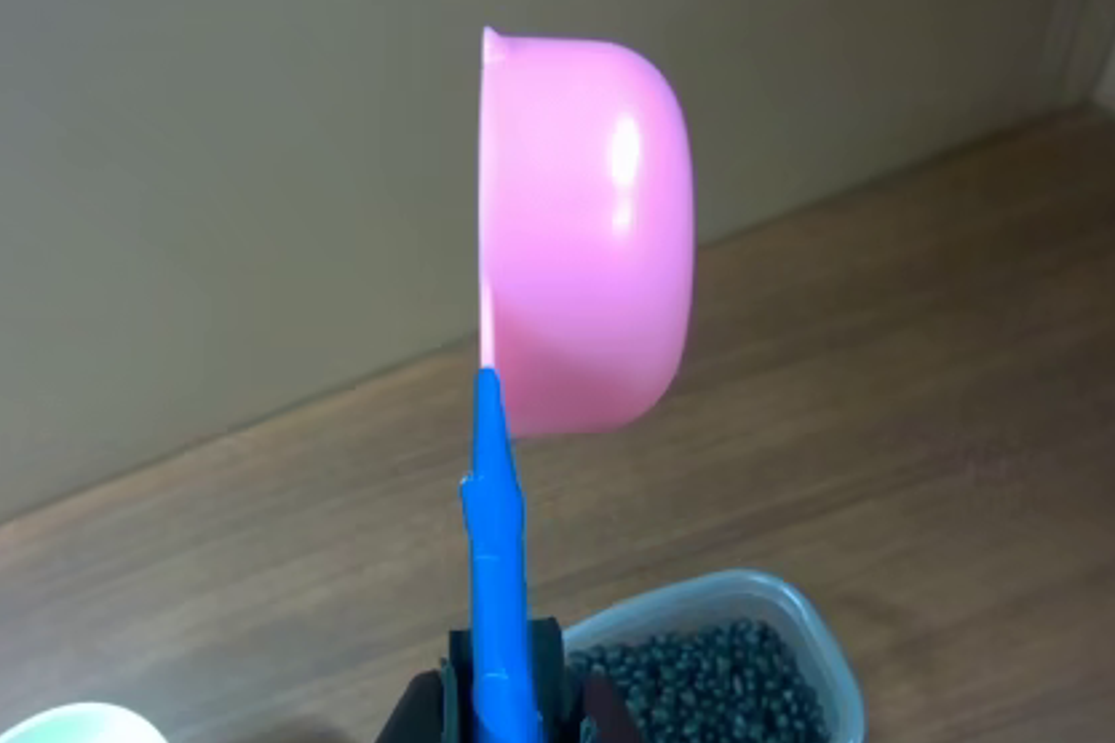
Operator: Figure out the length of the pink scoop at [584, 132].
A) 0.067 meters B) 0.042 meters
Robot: A)
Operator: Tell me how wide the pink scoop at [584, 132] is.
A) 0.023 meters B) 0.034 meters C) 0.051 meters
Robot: B)
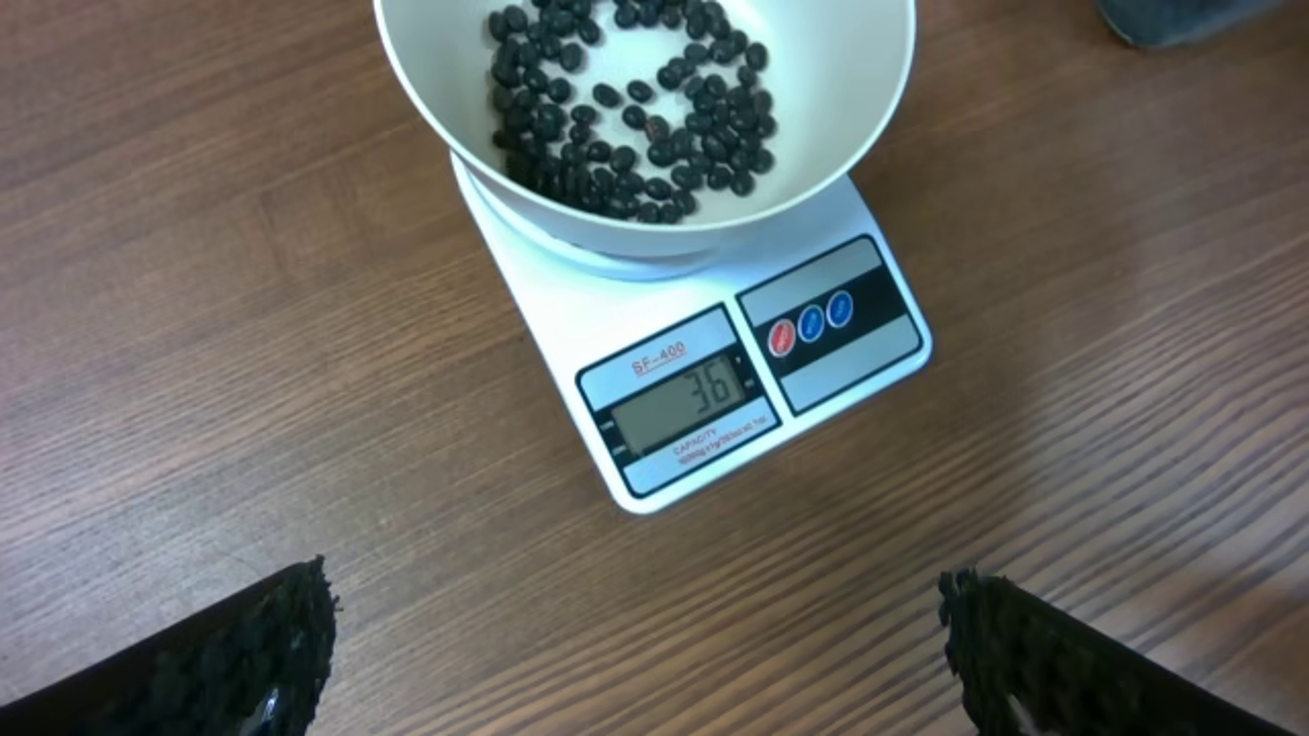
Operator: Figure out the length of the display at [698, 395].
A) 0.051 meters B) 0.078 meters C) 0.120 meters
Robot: A)
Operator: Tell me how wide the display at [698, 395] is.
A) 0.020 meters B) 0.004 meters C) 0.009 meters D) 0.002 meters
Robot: A)
